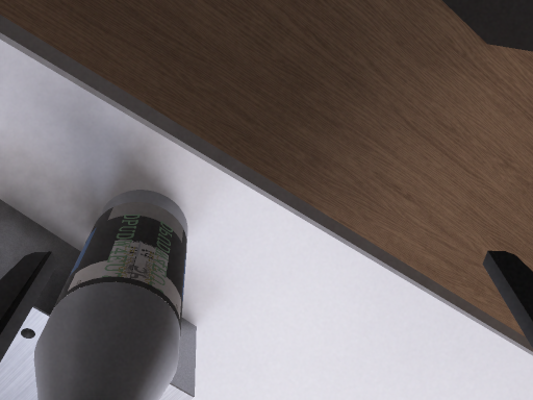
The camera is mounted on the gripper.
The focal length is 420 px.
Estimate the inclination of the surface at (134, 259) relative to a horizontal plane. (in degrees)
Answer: 90 degrees
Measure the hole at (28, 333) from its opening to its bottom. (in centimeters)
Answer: 0.4 cm
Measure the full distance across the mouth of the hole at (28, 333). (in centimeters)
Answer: 0.6 cm
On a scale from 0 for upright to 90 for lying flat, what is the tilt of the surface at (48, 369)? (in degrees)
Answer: 22 degrees
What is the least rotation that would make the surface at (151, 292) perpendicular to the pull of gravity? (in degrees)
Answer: 89 degrees
